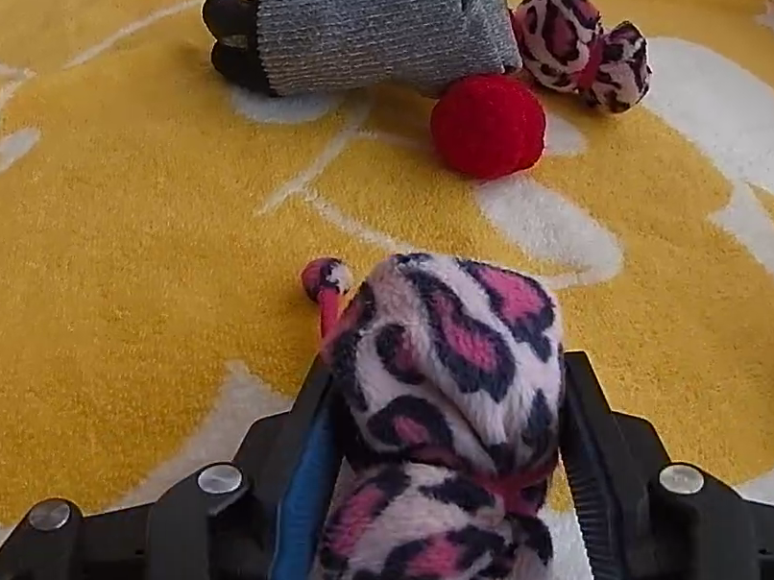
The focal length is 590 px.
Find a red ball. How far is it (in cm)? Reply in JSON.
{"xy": [489, 125], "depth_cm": 19.6}
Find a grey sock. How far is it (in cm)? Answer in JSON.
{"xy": [374, 29], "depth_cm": 18.9}
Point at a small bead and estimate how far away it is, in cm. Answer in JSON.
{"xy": [326, 277], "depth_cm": 15.8}
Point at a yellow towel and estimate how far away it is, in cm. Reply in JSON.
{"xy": [12, 306], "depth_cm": 13.2}
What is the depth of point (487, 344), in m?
0.099
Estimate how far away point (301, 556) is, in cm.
7.4
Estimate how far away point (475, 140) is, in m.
0.199
